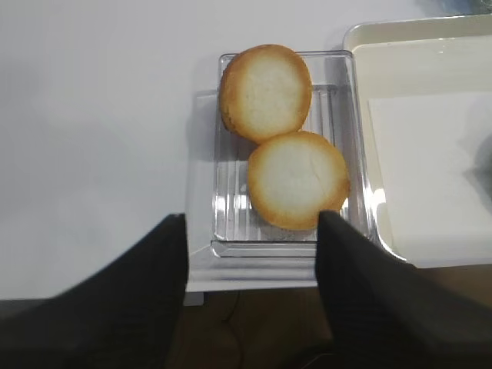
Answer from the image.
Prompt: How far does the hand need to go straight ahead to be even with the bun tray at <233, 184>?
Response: Along the tool axis, the bun tray at <233, 184> sits beyond the tool tip by 24.6 centimetres.

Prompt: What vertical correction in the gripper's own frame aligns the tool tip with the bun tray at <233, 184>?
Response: The TCP, moving up or down in gripper coordinates to center on the bun tray at <233, 184>, needs to go 8.6 centimetres down.

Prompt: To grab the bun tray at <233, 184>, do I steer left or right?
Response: The bun tray at <233, 184> lies to the gripper's left.

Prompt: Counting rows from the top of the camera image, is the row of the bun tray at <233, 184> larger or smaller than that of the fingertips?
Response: The row number is smaller for the bun tray at <233, 184>.

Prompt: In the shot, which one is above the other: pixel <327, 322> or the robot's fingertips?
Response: The robot's fingertips appear above pixel <327, 322> in the shot.

